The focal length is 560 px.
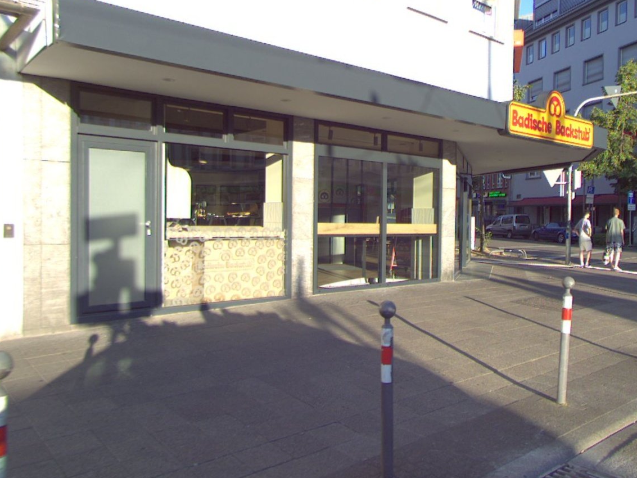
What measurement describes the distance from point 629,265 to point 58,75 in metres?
17.6

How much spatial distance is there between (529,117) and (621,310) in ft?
11.0

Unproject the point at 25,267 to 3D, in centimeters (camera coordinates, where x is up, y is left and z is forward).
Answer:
(-30, 320, 630)

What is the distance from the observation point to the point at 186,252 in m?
7.79

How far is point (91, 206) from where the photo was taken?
22.2 feet

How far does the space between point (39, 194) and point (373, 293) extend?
491 cm

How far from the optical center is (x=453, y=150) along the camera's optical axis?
12780 mm

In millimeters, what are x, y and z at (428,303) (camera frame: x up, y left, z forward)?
(-933, -1649, 8274)

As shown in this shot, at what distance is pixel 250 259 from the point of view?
27.0ft

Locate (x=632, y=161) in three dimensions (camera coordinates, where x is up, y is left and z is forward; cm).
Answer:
(429, -1797, 3099)

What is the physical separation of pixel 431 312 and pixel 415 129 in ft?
11.3

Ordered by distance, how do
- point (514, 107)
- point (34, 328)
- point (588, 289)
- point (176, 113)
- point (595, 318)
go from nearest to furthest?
point (34, 328) < point (595, 318) < point (514, 107) < point (176, 113) < point (588, 289)

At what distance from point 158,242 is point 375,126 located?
4121 millimetres

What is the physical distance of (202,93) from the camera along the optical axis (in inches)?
281

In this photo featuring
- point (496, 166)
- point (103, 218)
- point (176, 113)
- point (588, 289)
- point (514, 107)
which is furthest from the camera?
point (496, 166)

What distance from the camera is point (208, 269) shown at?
7.84m

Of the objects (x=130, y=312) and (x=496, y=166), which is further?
(x=496, y=166)

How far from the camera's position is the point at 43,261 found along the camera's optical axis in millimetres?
6409

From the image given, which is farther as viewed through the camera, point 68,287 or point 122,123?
point 122,123

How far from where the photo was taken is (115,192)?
6916mm

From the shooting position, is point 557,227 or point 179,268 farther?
point 557,227

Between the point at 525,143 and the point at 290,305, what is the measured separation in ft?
21.2

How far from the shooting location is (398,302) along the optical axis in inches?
329
